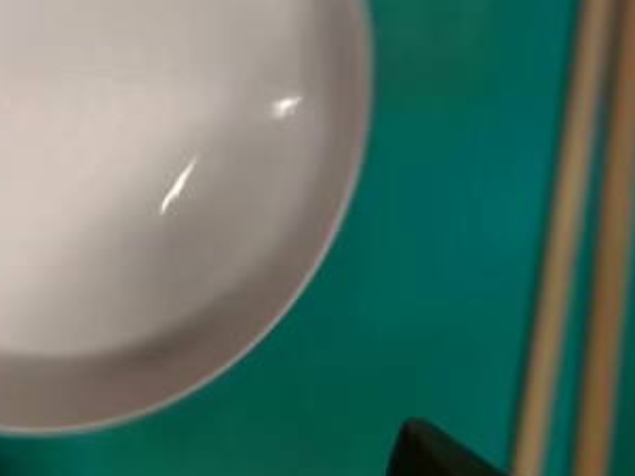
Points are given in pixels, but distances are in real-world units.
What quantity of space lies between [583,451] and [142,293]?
0.127 meters

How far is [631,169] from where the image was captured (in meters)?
0.197

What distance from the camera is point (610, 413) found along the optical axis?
0.205 m

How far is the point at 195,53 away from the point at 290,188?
0.149ft

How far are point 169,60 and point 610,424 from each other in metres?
0.155

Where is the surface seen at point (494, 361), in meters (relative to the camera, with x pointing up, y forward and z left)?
(-0.034, 0.205, -0.047)

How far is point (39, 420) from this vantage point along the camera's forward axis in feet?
0.607

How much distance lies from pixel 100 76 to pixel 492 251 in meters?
0.119

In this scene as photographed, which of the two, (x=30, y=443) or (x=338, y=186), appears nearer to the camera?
(x=338, y=186)

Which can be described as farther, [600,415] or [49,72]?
[600,415]

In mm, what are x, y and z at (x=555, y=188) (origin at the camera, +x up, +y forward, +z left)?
(14, 198, -62)

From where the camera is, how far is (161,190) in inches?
7.42

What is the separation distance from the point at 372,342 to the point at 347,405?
0.79 inches

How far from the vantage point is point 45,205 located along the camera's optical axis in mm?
189

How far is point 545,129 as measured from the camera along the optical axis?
197 mm

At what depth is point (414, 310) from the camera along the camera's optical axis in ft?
0.663

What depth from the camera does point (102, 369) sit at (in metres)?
0.191

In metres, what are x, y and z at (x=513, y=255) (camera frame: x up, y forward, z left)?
(-0.005, 0.201, -0.052)

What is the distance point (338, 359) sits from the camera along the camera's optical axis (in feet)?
0.666

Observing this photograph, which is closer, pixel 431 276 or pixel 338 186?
pixel 338 186

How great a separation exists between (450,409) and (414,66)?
0.096 m
